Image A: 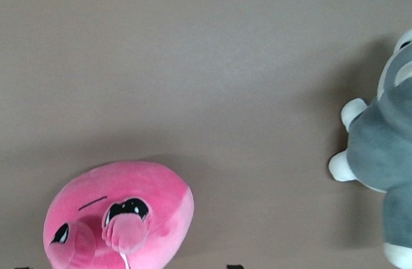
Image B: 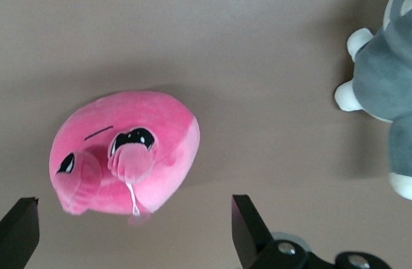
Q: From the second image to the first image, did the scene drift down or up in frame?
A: down
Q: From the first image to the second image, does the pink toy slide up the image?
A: yes
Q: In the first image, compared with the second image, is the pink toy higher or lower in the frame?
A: lower
